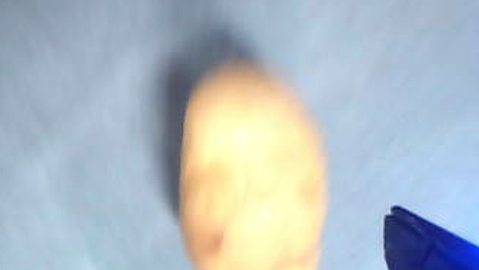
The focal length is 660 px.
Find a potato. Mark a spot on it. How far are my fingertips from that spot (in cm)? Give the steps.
Where the fingertips would meet: at (164, 232), depth ≈ 13.3 cm
Potato: at (251, 186), depth ≈ 23.7 cm
Forward = object depth - fingertip depth = 23.7 - 13.3 = 10.4 cm
Right of the fingertips ≈ 3.1 cm
Down from the fingertips ≈ 0.4 cm
Total distance = √(forward² + right² + down²) = √(10.4² + 3.1² + 0.4²) = 10.9 cm
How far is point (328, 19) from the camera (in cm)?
30.0
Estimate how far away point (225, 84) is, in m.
0.254
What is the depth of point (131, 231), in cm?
29.3
